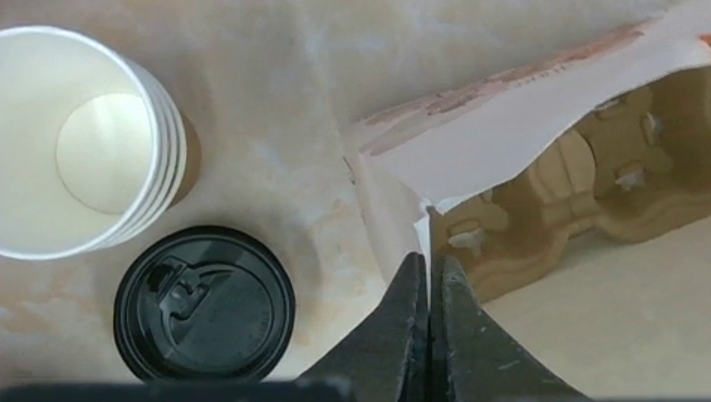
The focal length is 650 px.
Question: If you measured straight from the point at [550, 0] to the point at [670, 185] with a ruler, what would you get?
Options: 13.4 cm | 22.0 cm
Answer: 13.4 cm

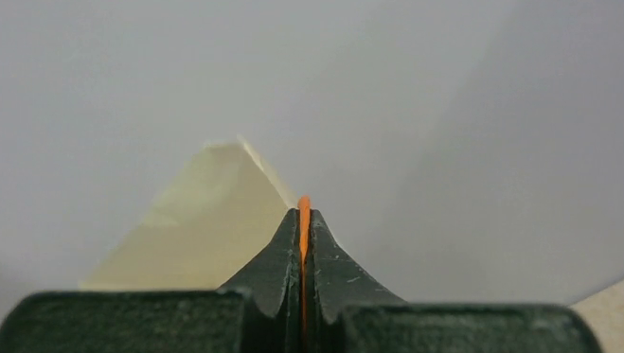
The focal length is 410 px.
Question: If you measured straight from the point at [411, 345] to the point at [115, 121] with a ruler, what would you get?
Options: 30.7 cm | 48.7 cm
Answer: 48.7 cm

